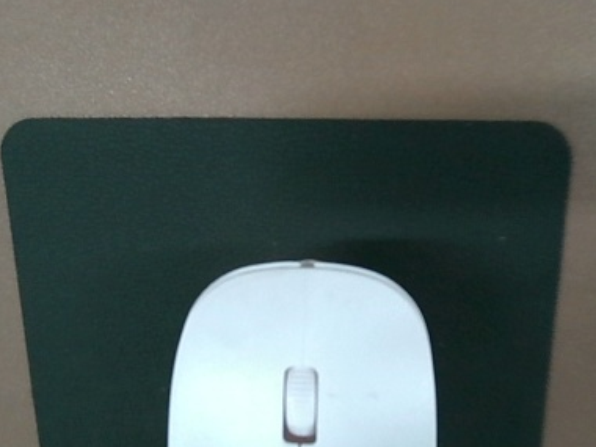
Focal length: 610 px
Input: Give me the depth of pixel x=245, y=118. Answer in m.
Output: Estimated at 0.174 metres.
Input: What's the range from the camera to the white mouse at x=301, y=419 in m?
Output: Looks like 0.121 metres.
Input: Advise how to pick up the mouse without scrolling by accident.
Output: Grip its sides and avoid the wheel
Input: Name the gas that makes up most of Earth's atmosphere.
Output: Nitrogen
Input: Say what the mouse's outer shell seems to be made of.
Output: Smooth plastic
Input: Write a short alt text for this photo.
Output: White computer mouse on a dark green pad
